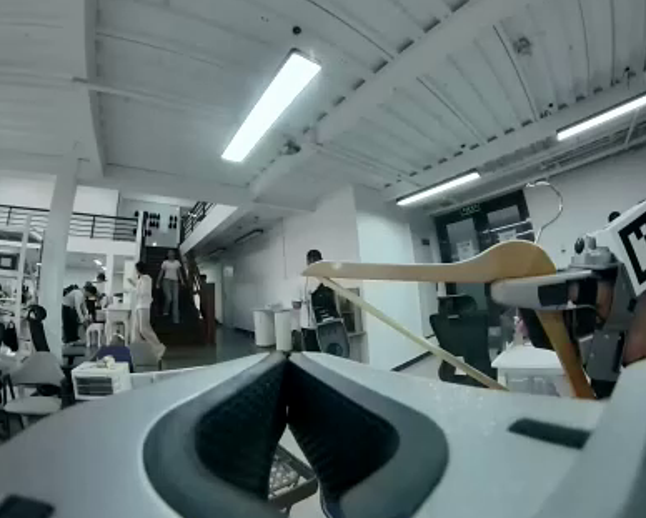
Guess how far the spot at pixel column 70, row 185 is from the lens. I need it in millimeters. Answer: 1919mm
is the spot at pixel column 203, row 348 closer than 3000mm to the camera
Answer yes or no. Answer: no
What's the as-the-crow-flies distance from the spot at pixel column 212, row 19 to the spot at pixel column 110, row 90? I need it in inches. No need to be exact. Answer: 33in
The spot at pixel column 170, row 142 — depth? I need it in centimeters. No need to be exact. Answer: 215cm
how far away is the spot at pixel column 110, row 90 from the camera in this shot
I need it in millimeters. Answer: 1070mm
